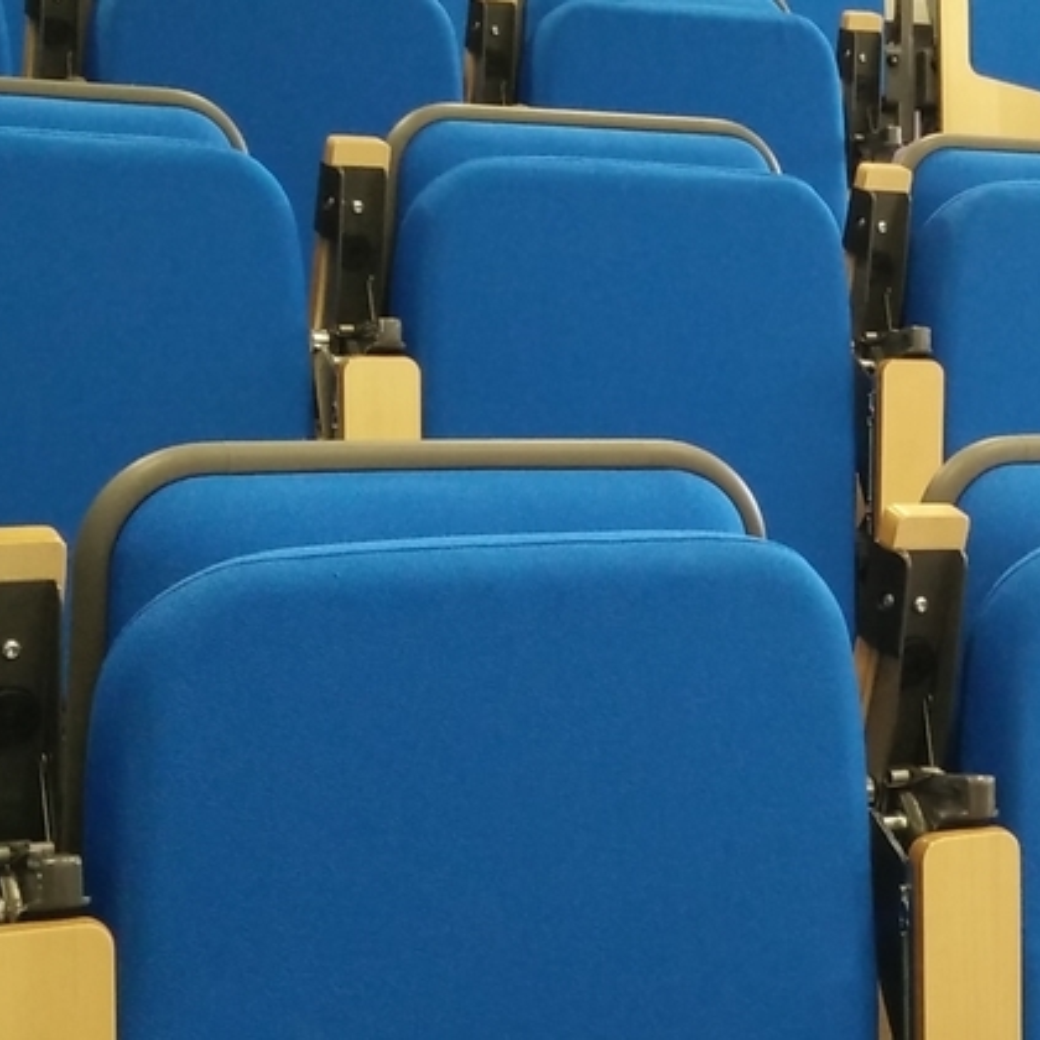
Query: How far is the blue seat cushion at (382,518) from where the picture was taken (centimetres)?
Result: I'd say 222.6cm.
